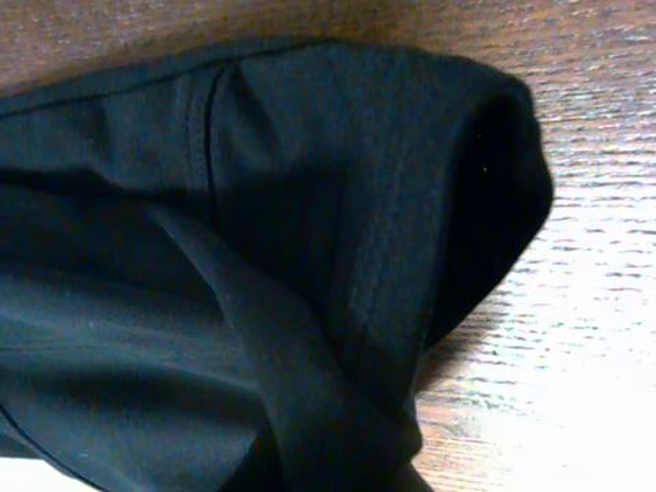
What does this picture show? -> A dark, folded piece of fabric with visible seams lies on a brown wood-grain surface, with bright glare on the right.
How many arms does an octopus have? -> Eight arms
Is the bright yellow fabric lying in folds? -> The fabric is in folds, but it is very dark, almost black, not bright yellow.
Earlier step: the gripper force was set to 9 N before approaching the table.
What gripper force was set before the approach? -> The gripper force was set to 9 N.
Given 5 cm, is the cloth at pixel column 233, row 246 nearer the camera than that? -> no
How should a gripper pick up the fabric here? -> Pinch a raised fold and lift gently.
